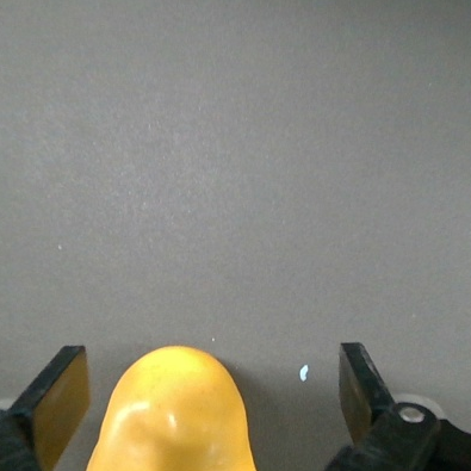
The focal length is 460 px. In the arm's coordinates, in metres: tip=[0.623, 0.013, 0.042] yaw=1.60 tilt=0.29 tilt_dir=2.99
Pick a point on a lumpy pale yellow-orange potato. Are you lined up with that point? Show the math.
Lumpy pale yellow-orange potato: pixel (173, 419)
Spot straight below the gripper: (216, 370)
Gap right in the image ≈ -0.015 m
Gap up in the image ≈ -0.014 m
Image right, in the arm's axes = (cos(yaw), sin(yaw)) = (cos(1.60), sin(1.60)) = (-0.029, 1.000)
Image up, in the arm's axes = (-sin(yaw), cos(yaw)) = (-1.000, -0.029)
Move = gap right * image right + gap up * image up = -0.015 * (-0.029, 1.000) + (-0.014) * (-1.000, -0.029) = (0.014, -0.015) m
Target = tip + move = (0.623, 0.013) + (0.014, -0.015) = (0.637, -0.002) m
Length of the move = sqrt(0.014^2 + (-0.015)^2) = 0.021 m
Lined up (within 0.02 m)? 0.021 >= 0.02, so no
